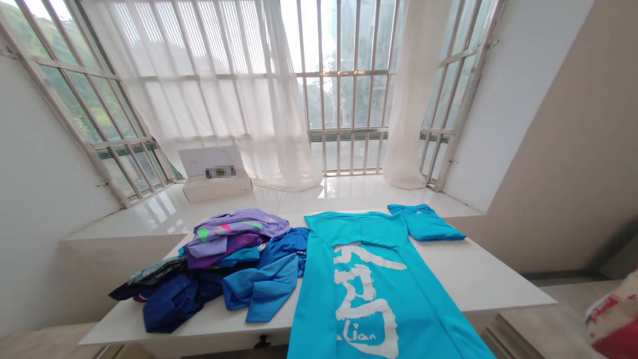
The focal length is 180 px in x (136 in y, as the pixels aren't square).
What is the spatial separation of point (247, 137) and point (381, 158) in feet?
3.11

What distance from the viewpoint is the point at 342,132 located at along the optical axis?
4.071ft

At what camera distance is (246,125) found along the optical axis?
1.18 m

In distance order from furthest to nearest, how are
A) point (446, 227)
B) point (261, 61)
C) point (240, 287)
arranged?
point (261, 61)
point (446, 227)
point (240, 287)

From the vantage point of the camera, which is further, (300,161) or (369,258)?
(300,161)

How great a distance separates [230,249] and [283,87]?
3.609ft

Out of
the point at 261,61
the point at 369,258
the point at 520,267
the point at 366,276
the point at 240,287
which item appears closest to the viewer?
the point at 240,287

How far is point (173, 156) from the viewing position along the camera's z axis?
127.8 centimetres

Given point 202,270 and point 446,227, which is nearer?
point 202,270

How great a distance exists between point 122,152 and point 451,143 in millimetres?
1758

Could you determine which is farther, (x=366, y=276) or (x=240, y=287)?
(x=366, y=276)

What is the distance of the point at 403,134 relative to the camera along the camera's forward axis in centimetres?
112.7

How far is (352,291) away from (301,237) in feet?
0.76

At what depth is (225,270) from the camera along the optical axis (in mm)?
422

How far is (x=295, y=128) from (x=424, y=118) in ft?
2.50

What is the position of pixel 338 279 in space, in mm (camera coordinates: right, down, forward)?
(45, 311, 433)

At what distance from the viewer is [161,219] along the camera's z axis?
1358mm

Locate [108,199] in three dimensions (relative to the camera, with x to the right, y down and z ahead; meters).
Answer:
(-1.122, 0.142, 0.976)

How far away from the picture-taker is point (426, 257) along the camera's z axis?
0.48 m

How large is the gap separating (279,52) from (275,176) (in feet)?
2.93

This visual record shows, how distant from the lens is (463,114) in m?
0.85

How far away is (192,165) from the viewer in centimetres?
113.9

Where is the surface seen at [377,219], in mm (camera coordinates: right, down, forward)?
(209, 189, 664)
